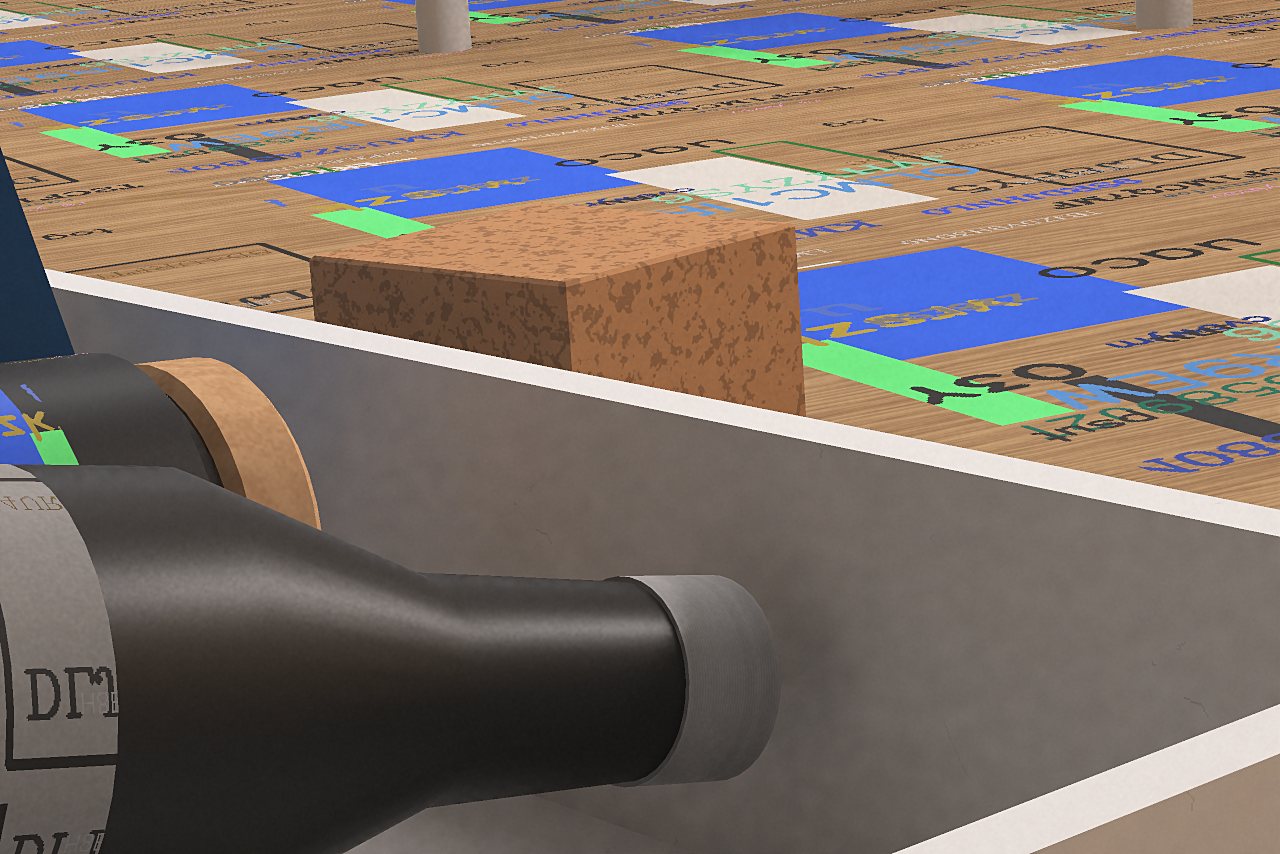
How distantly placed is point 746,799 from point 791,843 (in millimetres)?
11

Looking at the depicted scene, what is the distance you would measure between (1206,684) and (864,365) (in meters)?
0.451

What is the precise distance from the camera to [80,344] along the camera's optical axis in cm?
62.8

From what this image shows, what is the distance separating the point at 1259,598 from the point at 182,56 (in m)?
1.401

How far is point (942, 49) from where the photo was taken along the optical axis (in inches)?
60.66

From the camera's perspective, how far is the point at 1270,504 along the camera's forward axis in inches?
27.37

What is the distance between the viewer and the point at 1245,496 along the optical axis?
703 mm

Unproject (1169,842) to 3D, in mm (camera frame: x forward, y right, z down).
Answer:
(311, 52, 41)

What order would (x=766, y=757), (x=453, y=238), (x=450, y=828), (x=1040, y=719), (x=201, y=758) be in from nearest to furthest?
(x=201, y=758) → (x=1040, y=719) → (x=766, y=757) → (x=450, y=828) → (x=453, y=238)

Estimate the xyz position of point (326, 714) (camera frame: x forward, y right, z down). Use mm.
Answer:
(389, -38, 35)

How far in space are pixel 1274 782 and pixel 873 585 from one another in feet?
0.466

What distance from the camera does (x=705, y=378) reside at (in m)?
0.586

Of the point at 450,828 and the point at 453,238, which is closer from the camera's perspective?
the point at 450,828

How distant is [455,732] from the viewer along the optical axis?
0.414 meters

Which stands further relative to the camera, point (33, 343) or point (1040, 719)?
point (33, 343)

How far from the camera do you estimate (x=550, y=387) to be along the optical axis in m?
0.510

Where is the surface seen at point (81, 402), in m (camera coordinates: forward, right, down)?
(0.456, -0.080, -0.004)

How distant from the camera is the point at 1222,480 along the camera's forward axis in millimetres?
718

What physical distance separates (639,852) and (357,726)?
121 mm

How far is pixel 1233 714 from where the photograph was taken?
40.9 cm

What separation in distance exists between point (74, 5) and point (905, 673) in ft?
5.650

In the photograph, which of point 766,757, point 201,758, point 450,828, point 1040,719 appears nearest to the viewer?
point 201,758
